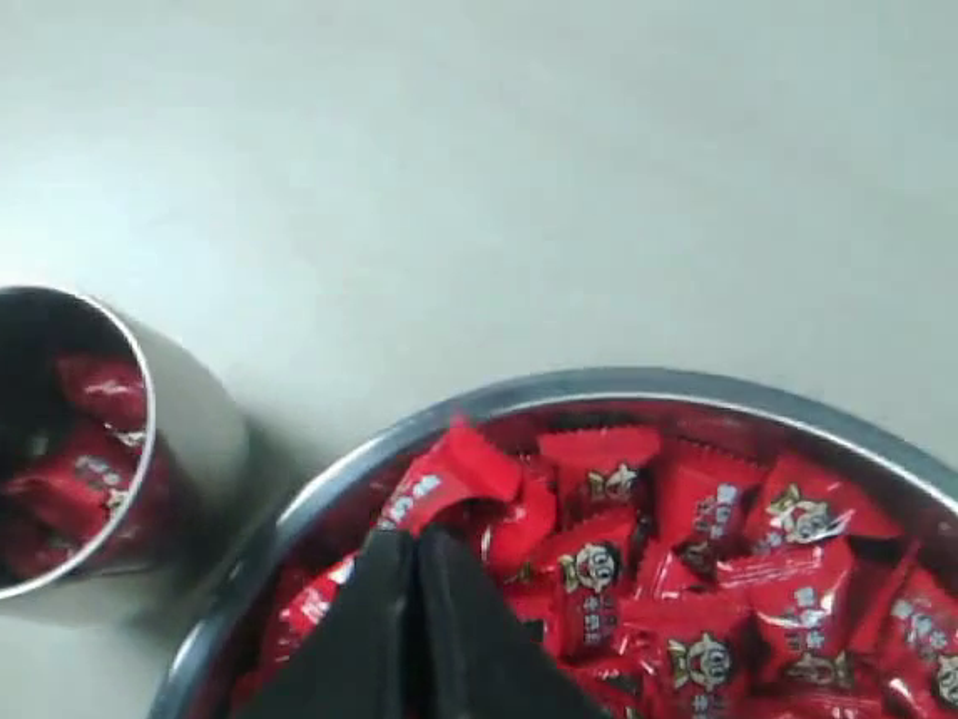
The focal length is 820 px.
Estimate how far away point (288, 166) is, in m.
0.263
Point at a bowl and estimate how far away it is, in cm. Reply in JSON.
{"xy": [325, 522], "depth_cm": 20.0}
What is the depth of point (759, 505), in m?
0.204
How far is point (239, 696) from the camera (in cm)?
20.0
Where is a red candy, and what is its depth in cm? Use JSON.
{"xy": [808, 505], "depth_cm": 19.6}
